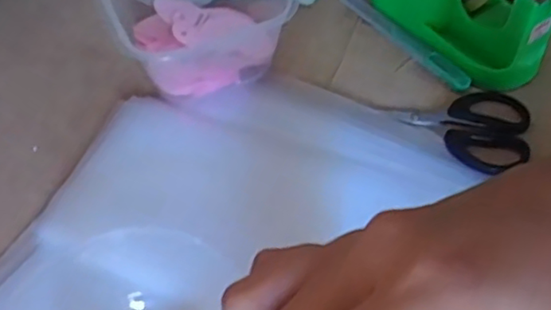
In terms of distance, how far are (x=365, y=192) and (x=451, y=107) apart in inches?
3.66

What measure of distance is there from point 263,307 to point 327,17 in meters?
0.36

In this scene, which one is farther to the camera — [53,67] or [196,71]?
[53,67]

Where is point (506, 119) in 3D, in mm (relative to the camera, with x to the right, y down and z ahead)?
(157, -24, 418)

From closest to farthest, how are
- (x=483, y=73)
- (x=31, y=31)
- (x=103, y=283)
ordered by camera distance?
(x=103, y=283) < (x=483, y=73) < (x=31, y=31)

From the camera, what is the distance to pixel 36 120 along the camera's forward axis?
44.0cm

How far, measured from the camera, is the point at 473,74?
0.44 meters

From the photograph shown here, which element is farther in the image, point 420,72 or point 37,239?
point 420,72

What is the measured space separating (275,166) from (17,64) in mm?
207

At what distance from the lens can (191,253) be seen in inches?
14.30

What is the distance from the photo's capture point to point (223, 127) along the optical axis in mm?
420

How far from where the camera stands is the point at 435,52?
449mm

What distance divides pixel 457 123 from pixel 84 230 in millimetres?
243

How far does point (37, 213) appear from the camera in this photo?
393 mm

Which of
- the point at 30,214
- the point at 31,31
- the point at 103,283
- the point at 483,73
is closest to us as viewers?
the point at 103,283

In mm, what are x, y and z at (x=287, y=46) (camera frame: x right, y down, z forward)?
(9, -80, 469)

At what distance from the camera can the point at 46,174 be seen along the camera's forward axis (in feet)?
1.35

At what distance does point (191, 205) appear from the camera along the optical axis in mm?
381

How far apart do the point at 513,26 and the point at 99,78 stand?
11.24 inches

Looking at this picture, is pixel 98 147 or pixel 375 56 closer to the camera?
pixel 98 147

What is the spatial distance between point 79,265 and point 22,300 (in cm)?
3.2

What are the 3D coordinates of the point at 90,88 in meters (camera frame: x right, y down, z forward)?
(-0.126, -0.046, 0.450)

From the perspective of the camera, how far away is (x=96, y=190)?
1.276 ft
